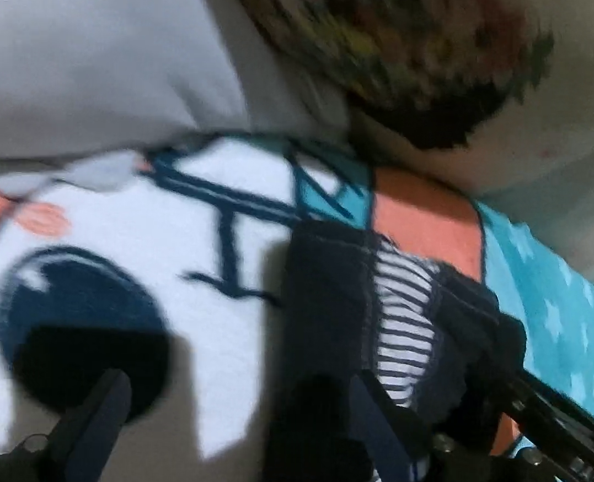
1. Which is the more faraway one, the spot at pixel <494, 84> or the spot at pixel <237, 173>?
the spot at pixel <237, 173>
2. Estimate the distance that separates the white pillow @ <11, 39> and the pants @ <331, 364>.
0.202 m
3. Relative to the camera, is the white pillow @ <11, 39> nearer than the spot at pixel <445, 241>? (yes/no)
yes
4. Compared with the spot at pixel <268, 83>, is the pants @ <331, 364> farther from the camera? (yes/no)
no
5. How far away does the spot at pixel <315, 339> sit from the point where this was shot?
0.150 m
6. distance the spot at pixel <100, 133> and the spot at pixel <17, 205>
0.073 m
